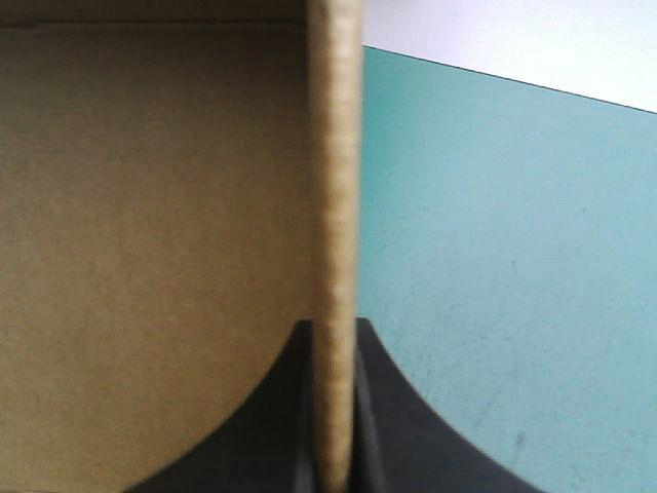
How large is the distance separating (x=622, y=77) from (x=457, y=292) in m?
0.311

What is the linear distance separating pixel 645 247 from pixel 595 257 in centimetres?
4.5

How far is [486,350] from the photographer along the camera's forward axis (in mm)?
425

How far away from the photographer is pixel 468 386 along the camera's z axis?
16.21 inches

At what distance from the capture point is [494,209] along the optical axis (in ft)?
1.604

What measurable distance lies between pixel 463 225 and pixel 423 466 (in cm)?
43.5

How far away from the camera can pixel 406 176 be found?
516 mm

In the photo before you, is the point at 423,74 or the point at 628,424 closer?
the point at 628,424

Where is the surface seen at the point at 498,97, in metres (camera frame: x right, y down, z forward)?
(0.186, -0.137, 0.555)

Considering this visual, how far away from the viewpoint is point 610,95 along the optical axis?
1.776 feet

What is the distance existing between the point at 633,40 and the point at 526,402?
42.4cm

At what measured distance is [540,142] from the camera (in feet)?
1.712

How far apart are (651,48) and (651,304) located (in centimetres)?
30.1

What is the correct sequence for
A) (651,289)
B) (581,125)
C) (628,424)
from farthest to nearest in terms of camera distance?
1. (581,125)
2. (651,289)
3. (628,424)

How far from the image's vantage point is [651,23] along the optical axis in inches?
22.72

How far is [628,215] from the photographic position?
47.4 centimetres

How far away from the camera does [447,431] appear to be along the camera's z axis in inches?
3.00

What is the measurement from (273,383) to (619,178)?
504 millimetres

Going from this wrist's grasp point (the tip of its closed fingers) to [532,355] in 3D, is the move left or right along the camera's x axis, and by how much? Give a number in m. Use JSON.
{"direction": "right", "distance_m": 0.167}

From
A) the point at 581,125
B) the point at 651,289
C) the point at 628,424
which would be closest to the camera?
the point at 628,424

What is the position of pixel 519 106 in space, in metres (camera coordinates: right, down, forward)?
(0.206, -0.125, 0.546)

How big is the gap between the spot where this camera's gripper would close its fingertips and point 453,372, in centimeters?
32.6

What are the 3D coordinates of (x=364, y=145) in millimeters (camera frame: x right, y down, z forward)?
(40, -82, 539)

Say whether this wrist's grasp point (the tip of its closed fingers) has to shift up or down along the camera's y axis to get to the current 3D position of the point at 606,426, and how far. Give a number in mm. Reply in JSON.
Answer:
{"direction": "down", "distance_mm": 123}

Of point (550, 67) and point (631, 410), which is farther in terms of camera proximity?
point (550, 67)

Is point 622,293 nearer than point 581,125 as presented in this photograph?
Yes

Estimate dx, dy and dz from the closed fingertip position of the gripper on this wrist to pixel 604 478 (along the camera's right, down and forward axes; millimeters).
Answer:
(200, 154, 250)
